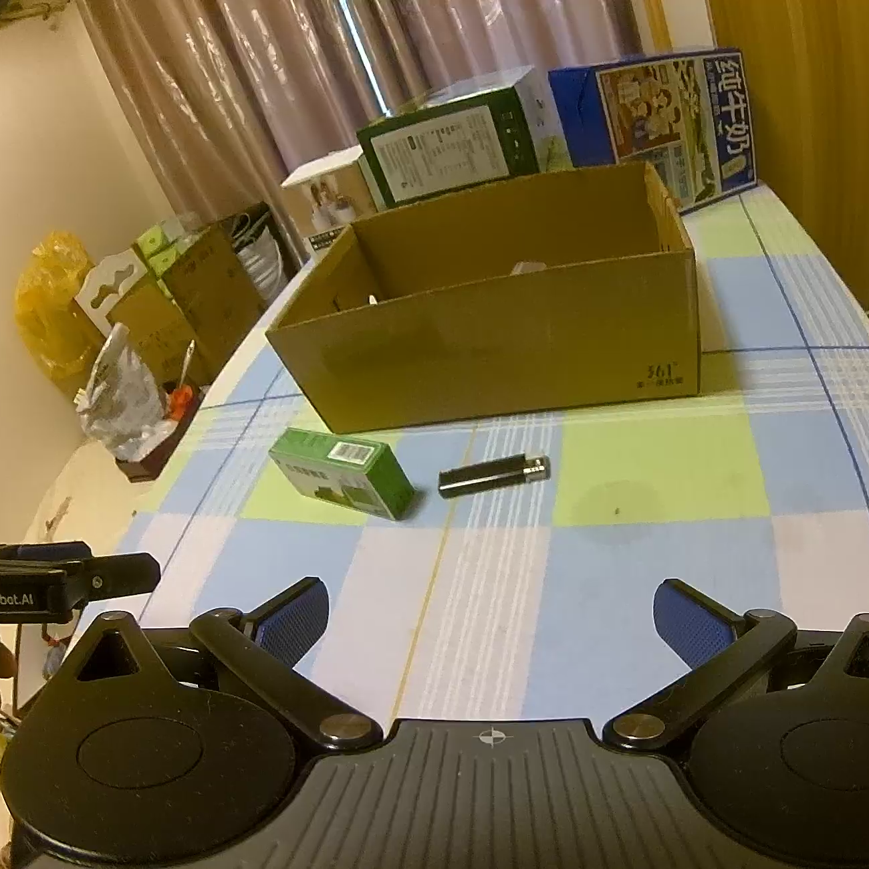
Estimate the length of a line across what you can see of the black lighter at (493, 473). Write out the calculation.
Actual size ≈ 8.4 cm
Edges: (438, 485), (549, 463)
Size in pixels = √((549 - 438)² + (485 - 463)²) = 113 px
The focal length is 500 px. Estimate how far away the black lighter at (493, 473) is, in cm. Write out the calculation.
Depth = focal length × actual size / size in pixels = 500 × 8.4 / 113 = 37.2 cm
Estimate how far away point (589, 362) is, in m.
0.361
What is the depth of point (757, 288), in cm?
44.2
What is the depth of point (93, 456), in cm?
127.1
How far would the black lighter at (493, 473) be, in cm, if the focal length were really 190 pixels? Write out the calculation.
Depth = focal length × actual size / size in pixels = 190 × 8.4 / 113 = 14.1 cm
